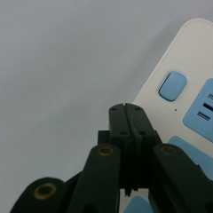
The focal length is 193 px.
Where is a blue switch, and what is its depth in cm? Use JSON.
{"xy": [171, 86], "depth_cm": 12.0}
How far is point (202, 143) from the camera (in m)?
0.115
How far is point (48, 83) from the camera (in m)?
0.168
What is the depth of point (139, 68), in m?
0.158
